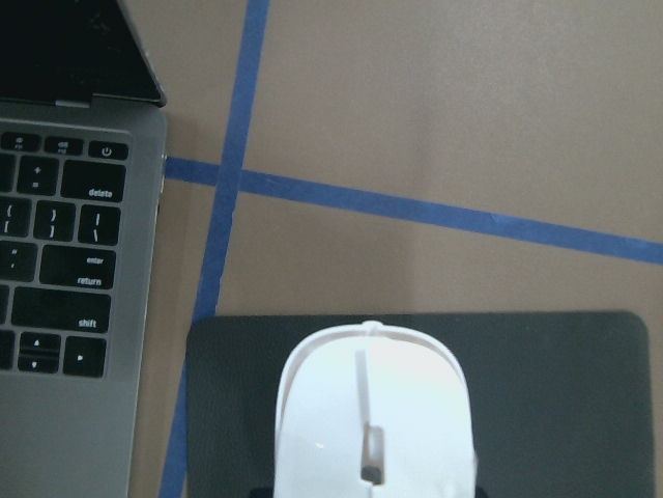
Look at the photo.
How far from the camera would you say point <19, 202> is? Roughly is fine.
=> 208 millimeters.
Find the depth of point <3, 159>. Roughly is fine.
=> 208 millimeters.
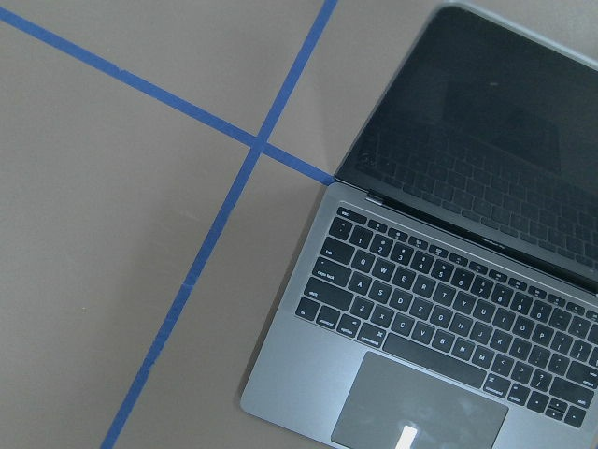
How far from the camera would you say point <515, 94> is? Roughly is fine.
=> 212 millimeters.
Find the depth of point <591, 145>. Roughly is fine.
=> 227 millimeters.
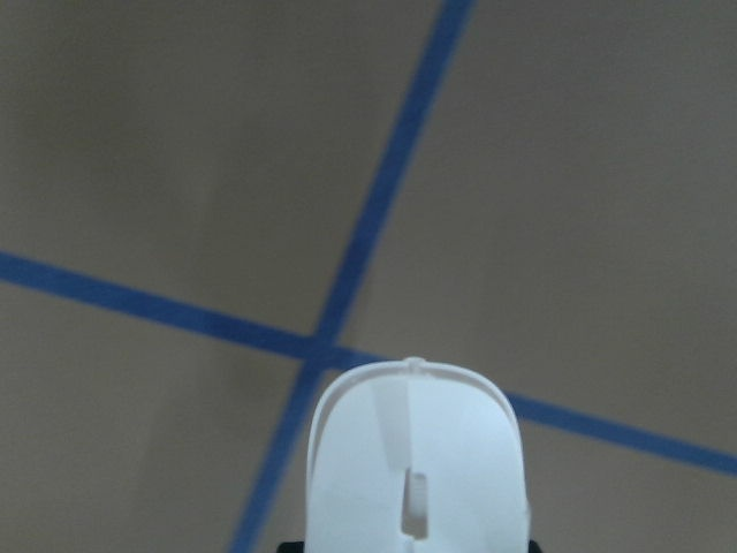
How far from the camera would you say point <462, 95> is? Roughly is fine.
=> 199 millimeters.
Find the depth of point <45, 219>. Roughly is fine.
=> 188 millimeters.
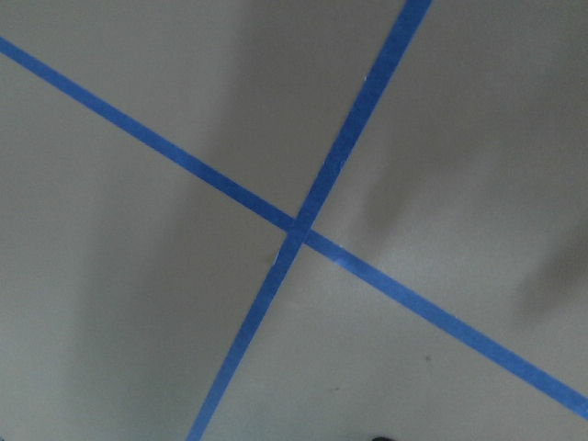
How far from the camera would you say point <252, 397> is? Roughly is fine.
=> 276 millimeters.
Find the depth of point <216, 391>. Roughly is fine.
=> 288 millimeters.
